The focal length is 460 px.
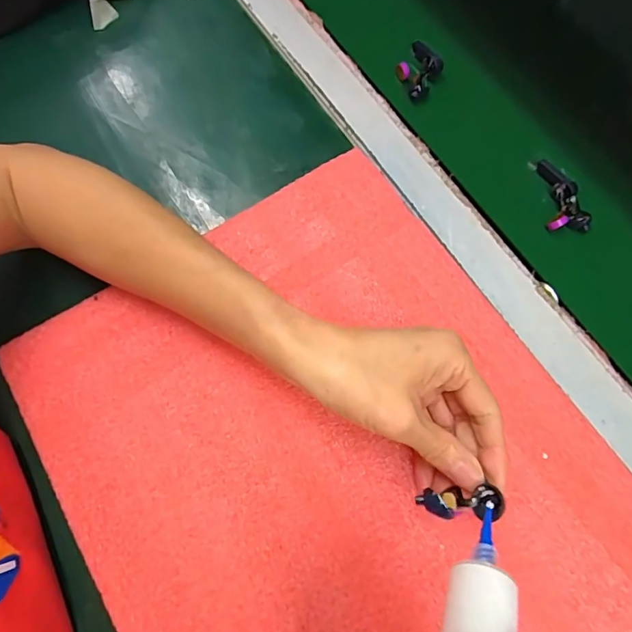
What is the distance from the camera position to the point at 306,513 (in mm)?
251

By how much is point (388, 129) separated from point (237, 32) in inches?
6.06

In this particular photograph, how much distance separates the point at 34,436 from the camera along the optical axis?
0.269 m

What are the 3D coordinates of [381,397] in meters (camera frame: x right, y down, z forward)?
(0.029, 0.036, 0.207)

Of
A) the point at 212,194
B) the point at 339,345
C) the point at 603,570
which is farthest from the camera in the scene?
the point at 212,194

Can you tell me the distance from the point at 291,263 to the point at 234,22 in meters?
0.229

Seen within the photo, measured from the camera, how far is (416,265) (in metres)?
0.291

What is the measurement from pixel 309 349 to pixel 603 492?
0.587 ft

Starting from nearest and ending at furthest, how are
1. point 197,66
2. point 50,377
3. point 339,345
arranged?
point 339,345 < point 50,377 < point 197,66

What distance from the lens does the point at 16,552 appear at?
0.222m

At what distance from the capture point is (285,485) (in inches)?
10.05

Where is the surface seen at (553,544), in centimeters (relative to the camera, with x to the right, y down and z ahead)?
(12.4, 11.9, 24.1)

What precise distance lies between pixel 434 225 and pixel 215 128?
7.13 inches

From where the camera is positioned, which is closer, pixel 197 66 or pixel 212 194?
pixel 212 194

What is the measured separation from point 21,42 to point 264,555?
17.42 inches

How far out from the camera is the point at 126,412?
0.271m

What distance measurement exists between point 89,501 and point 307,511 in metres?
0.119

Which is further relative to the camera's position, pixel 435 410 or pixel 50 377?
pixel 50 377

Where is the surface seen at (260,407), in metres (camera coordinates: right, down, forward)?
(-0.032, 0.053, 0.270)

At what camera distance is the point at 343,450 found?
261 mm

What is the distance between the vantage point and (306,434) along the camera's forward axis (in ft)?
0.866

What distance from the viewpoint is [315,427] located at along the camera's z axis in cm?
26.5

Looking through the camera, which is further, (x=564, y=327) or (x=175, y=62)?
(x=175, y=62)
